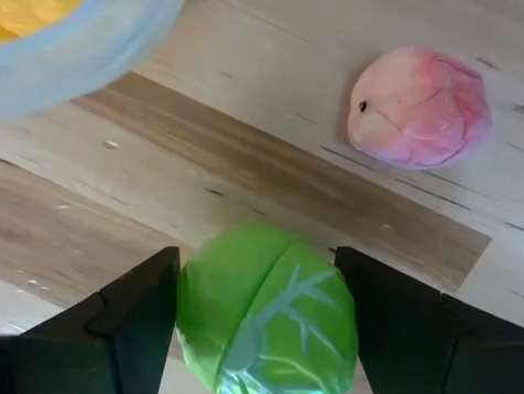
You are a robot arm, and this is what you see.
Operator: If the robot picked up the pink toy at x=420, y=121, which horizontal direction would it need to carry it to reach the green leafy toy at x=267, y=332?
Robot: left
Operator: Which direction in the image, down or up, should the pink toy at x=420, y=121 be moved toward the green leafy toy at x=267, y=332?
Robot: down
